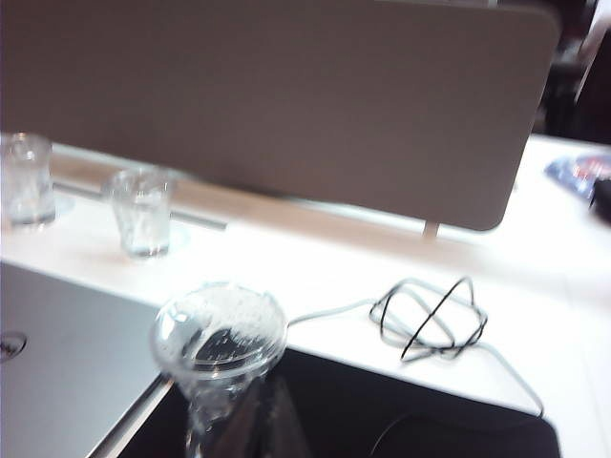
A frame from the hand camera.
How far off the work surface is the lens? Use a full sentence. The camera is 357 mm above the work surface.
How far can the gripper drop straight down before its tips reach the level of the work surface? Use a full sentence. The tool tip's height over the work surface is 278 mm.
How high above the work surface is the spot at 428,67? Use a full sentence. The spot at 428,67 is 264 mm above the work surface.
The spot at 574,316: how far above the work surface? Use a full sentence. The spot at 574,316 is 0 mm above the work surface.
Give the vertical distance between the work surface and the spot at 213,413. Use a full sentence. Relative to the work surface, the height of the spot at 213,413 is 96 mm.
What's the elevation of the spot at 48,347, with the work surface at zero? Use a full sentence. Measured up from the work surface, the spot at 48,347 is at 21 mm.
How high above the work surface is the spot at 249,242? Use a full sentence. The spot at 249,242 is 0 mm above the work surface.
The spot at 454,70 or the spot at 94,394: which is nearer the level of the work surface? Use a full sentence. The one that's lower is the spot at 94,394.
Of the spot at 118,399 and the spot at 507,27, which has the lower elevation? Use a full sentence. Of the spot at 118,399 and the spot at 507,27, the spot at 118,399 is lower.
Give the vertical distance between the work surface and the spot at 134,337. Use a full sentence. The spot at 134,337 is 22 mm above the work surface.
